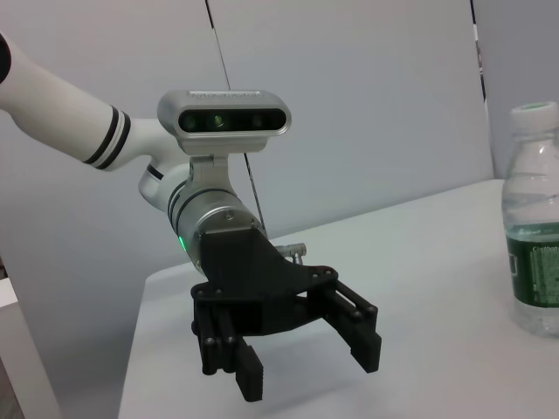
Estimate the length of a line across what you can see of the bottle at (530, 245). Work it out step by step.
Actual span ≈ 17.6 cm
Endpoints: (530, 105), (530, 331)
Span in pixels = 331 − 105 = 226 px
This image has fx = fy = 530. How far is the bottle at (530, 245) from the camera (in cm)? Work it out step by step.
Depth = focal length × actual span / span in pixels = 530 × 17.6 / 226 = 41.3 cm
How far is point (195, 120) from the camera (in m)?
0.347
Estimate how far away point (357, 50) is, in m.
0.819
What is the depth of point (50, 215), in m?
0.789
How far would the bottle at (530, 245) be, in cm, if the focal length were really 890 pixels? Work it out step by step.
Depth = focal length × actual span / span in pixels = 890 × 17.6 / 226 = 69.3 cm
